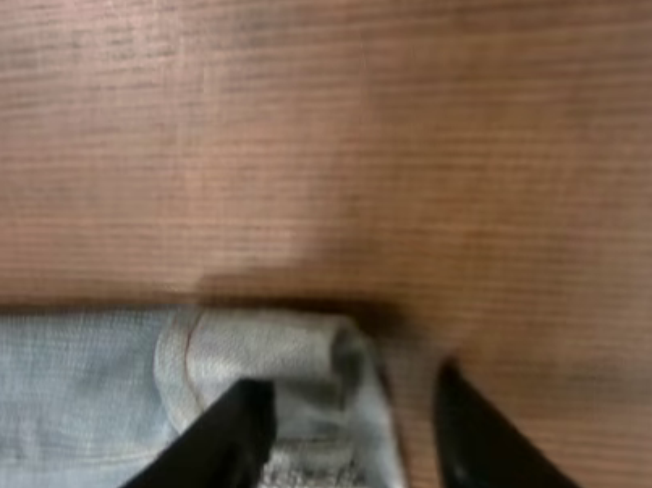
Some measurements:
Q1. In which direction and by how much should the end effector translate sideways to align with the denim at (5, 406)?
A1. 74 millimetres left.

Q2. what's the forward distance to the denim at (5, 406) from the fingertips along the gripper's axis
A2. Approx. 10 millimetres.

